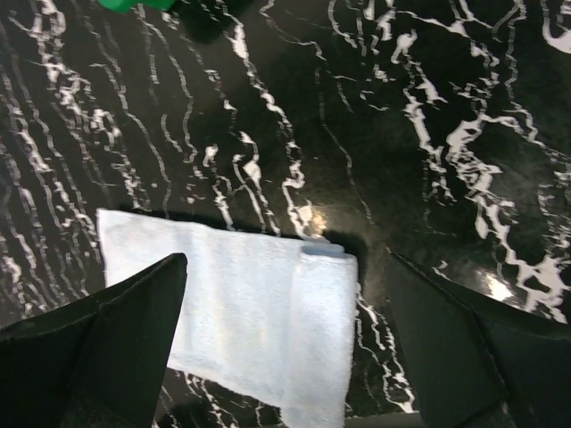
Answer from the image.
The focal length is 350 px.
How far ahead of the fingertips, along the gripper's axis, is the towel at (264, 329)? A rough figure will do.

around 5 centimeters

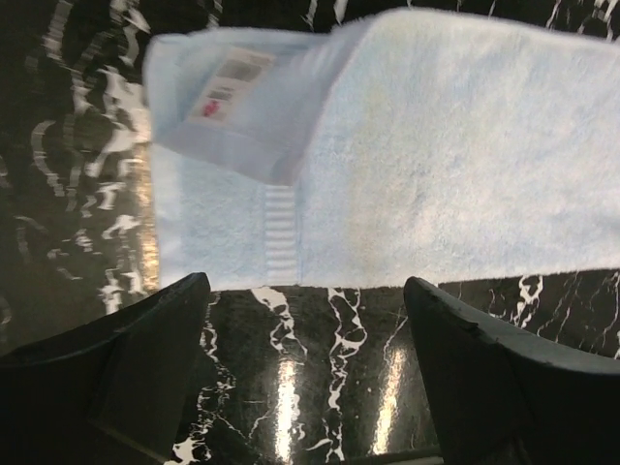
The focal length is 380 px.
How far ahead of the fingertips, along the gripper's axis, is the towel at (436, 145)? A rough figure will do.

around 12 centimeters

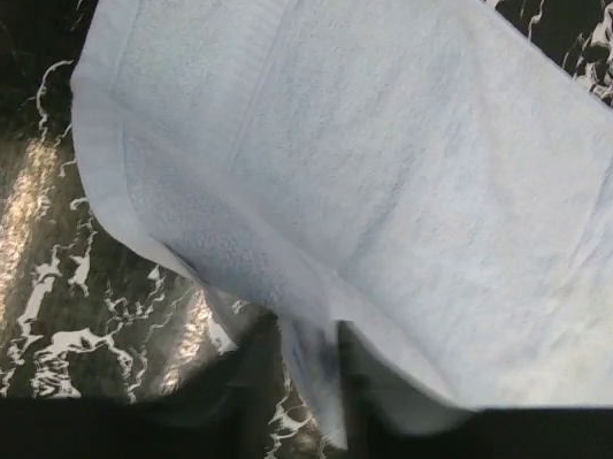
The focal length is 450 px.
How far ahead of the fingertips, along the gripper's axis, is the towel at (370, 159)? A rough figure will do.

around 15 centimeters

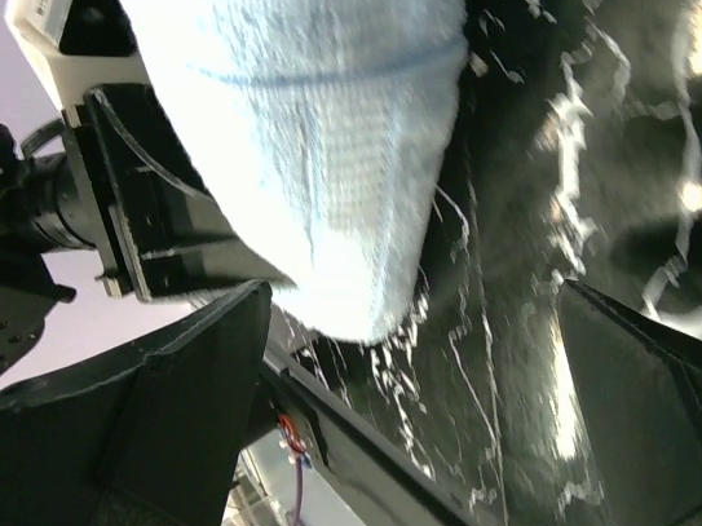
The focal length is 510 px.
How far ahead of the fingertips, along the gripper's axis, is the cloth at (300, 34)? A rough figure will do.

around 3 centimeters

